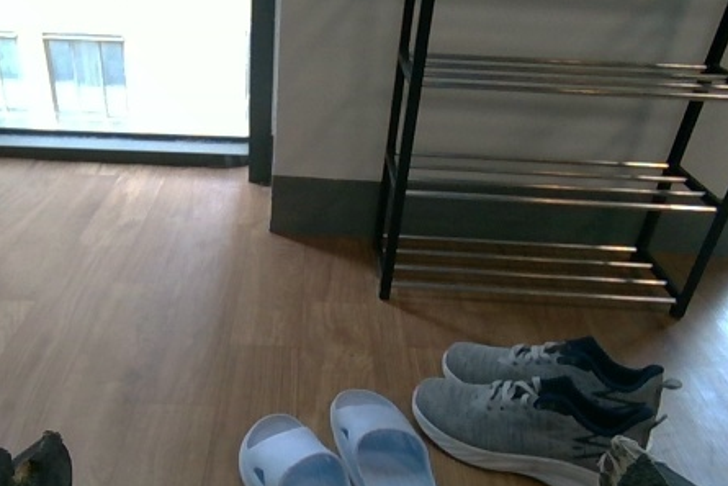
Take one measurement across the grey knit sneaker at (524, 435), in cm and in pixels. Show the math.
True size ≈ 11.0 cm
Endpoints: (513, 471), (543, 380)
Size in the image = √((543 - 513)² + (471 - 380)²) = 96 px
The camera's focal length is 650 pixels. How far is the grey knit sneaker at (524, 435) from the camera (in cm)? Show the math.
Distance = focal length · true size / size in the image = 650 · 11.0 / 96 = 74.5 cm
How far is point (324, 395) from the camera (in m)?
0.851
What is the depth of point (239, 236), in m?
1.266
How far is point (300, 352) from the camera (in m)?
0.930
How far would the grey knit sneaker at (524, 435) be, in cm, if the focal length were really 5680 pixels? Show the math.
Distance = focal length · true size / size in the image = 5680 · 11.0 / 96 = 650.8 cm
